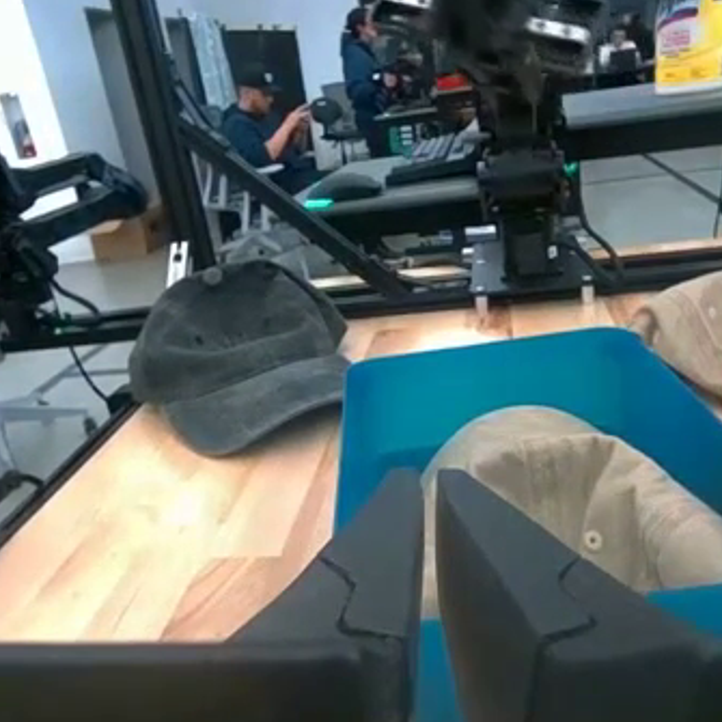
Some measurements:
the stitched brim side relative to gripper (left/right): Left
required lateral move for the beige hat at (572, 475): Right
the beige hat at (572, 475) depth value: 336 mm
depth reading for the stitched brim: 537 mm
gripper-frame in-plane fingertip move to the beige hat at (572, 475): Right 88 mm, then down 106 mm
